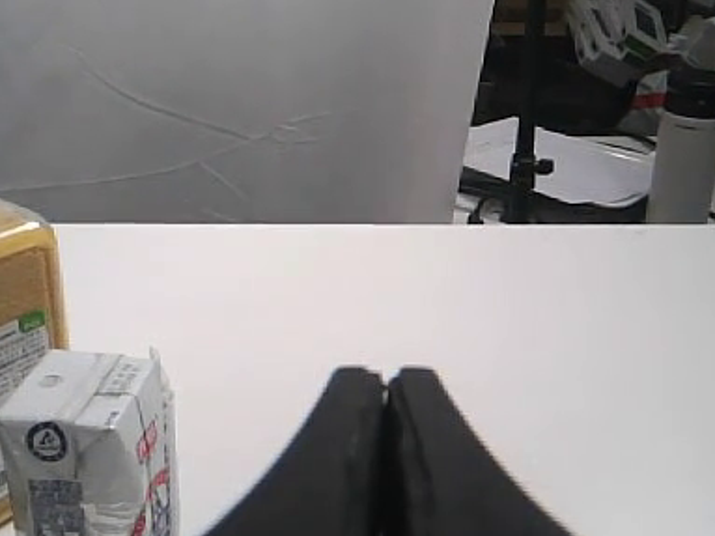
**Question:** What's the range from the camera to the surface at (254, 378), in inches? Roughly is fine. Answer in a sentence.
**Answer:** Seen from the camera, the surface at (254, 378) lies at a depth of 20in.

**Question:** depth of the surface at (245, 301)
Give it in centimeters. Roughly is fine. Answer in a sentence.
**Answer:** Measured from the camera, the surface at (245, 301) is 59cm away.

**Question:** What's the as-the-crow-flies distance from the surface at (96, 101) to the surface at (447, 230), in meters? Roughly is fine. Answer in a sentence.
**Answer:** distance from the surface at (96, 101) to the surface at (447, 230) is roughly 0.53m

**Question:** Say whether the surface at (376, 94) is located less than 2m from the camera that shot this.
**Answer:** yes

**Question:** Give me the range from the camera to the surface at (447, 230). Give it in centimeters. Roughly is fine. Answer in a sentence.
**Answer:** Seen from the camera, the surface at (447, 230) lies at a depth of 70cm.

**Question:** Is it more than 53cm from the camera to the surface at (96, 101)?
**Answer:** yes

